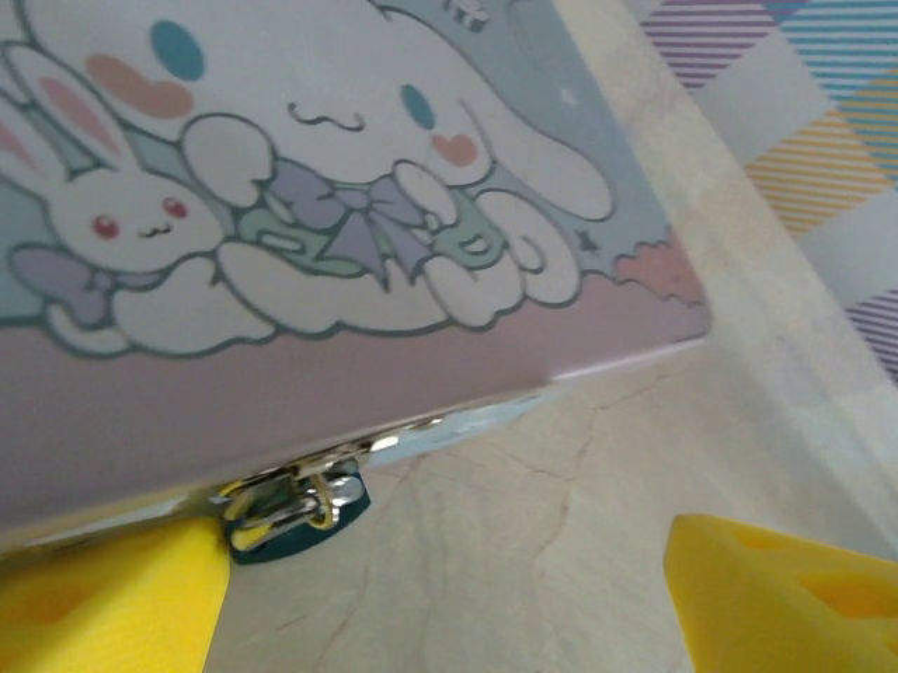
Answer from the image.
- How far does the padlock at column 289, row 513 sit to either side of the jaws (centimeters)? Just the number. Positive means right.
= -2.4
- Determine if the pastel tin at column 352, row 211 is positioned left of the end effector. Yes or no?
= Yes.
